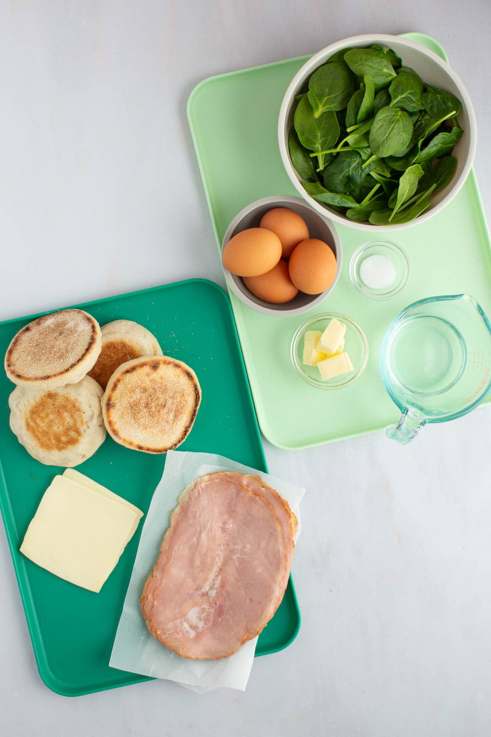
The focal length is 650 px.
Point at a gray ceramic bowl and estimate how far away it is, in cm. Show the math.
Pixel: (314, 231)
Endpoints: (276, 313), (288, 197)
Span in pixels = √((288 - 276)² + (313 - 197)²) = 117 px
Physical span ≈ 10.7 cm
Distance from the camera = focal length · physical span / span in pixels = 650 · 10.7 / 117 = 59.4 cm
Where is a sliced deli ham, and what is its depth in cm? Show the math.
Pixel: (220, 566)
Endpoints: (182, 656), (257, 478)
Span in pixels = √((257 - 182)² + (656 - 478)²) = 193 px
Physical span ≈ 18.5 cm
Distance from the camera = focal length · physical span / span in pixels = 650 · 18.5 / 193 = 62.3 cm
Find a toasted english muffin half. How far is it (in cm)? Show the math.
Pixel: (151, 403)
Endpoints: (113, 439), (189, 367)
Span in pixels = √((189 - 113)² + (439 - 367)²) = 105 px
Physical span ≈ 9.8 cm
Distance from the camera = focal length · physical span / span in pixels = 650 · 9.8 / 105 = 60.7 cm
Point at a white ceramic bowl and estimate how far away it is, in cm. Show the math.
Pixel: (430, 77)
Endpoints: (280, 112), (474, 125)
Span in pixels = √((474 - 280)² + (125 - 112)²) = 194 px
Physical span ≈ 16.9 cm
Distance from the camera = focal length · physical span / span in pixels = 650 · 16.9 / 194 = 56.6 cm
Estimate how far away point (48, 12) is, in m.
0.642
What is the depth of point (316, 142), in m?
0.565
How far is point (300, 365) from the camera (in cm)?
63.9
